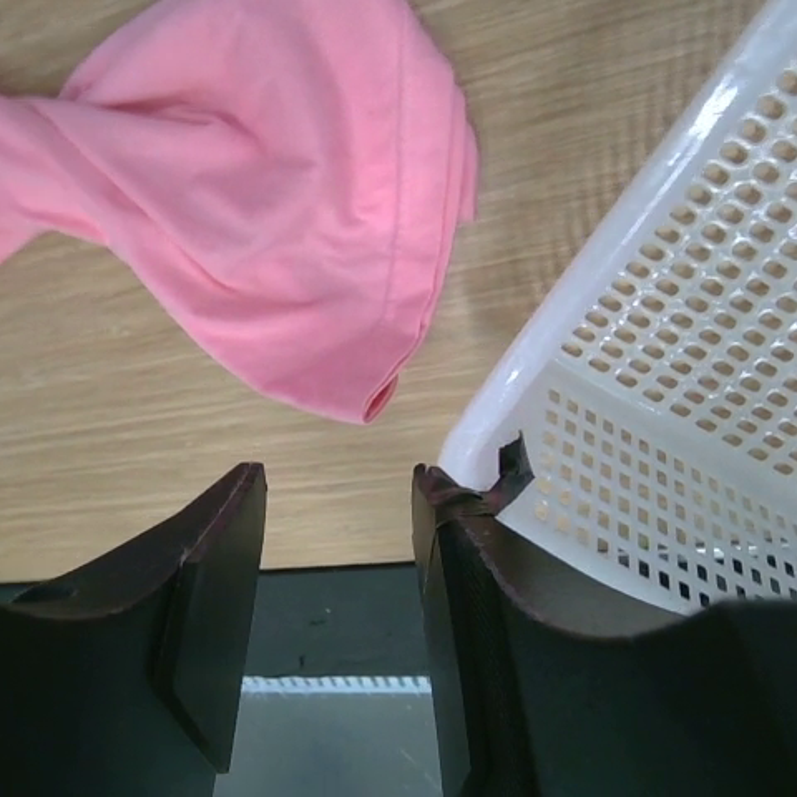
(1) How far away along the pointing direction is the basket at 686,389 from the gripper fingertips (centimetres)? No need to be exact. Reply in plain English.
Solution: For the fingertips to be even with the basket at 686,389, the arm must advance 12 cm.
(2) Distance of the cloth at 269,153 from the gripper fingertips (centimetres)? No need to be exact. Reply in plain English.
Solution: The gap from the gripper tips to the cloth at 269,153 is around 19 cm.
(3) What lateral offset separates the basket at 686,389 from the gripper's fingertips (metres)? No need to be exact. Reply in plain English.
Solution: The TCP must translate sideways to align with the basket at 686,389, by 0.17 m to the right.
